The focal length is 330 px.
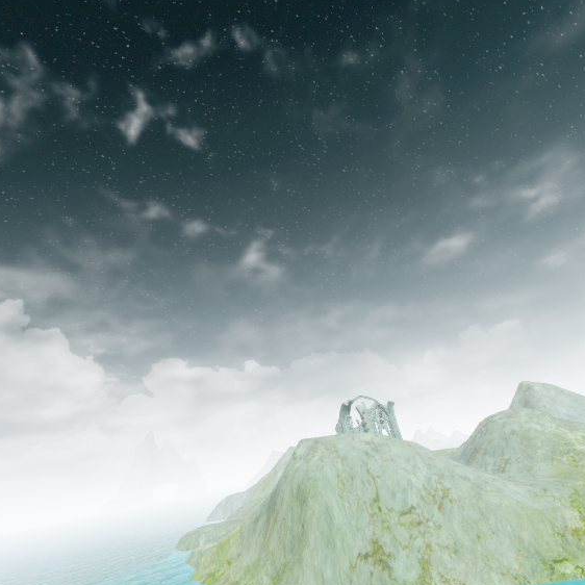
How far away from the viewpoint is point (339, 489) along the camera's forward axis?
853 inches

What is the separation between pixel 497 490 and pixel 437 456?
388 cm

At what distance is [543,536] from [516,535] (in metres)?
1.24

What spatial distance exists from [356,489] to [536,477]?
11.8 meters

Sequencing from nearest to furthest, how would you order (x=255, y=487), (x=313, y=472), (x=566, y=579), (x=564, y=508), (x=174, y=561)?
1. (x=566, y=579)
2. (x=564, y=508)
3. (x=313, y=472)
4. (x=174, y=561)
5. (x=255, y=487)

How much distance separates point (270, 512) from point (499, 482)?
16004mm

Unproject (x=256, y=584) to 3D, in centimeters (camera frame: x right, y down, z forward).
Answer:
(-237, 1910, 2052)

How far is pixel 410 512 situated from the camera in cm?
1995

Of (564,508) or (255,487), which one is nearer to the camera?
(564,508)

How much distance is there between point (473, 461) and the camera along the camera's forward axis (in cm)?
2733

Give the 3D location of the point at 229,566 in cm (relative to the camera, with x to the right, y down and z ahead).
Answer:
(-500, 2177, 2485)

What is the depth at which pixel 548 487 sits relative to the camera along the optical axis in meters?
19.9

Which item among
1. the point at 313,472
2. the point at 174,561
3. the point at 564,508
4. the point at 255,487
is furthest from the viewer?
the point at 255,487

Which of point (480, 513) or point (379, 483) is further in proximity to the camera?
point (379, 483)

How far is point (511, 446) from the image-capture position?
25.3 metres

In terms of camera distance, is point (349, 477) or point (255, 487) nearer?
point (349, 477)

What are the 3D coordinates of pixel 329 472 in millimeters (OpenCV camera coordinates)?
(2494, 12666, 22585)

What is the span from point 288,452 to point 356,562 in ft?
201

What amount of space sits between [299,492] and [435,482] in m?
8.95

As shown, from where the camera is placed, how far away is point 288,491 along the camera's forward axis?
23475mm

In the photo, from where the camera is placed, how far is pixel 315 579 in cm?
1851

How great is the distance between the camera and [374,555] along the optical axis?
18.5m

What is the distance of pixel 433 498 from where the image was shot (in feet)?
66.3
